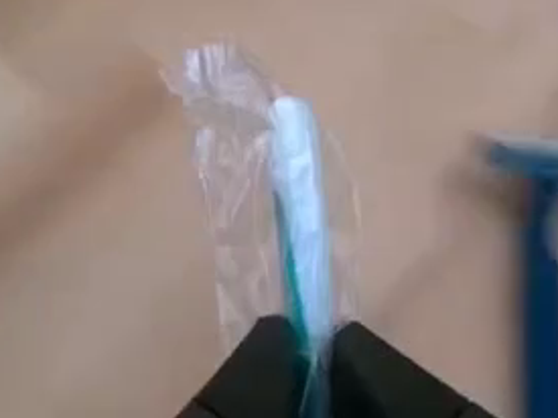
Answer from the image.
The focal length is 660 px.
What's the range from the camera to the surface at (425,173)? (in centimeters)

About 17.2 centimeters

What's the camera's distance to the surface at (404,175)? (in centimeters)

About 17.1 centimeters

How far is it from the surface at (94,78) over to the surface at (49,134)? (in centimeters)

About 1.8 centimeters

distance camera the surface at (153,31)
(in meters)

About 0.171 meters

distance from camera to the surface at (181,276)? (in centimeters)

About 15.8 centimeters

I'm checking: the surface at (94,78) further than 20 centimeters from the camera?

No

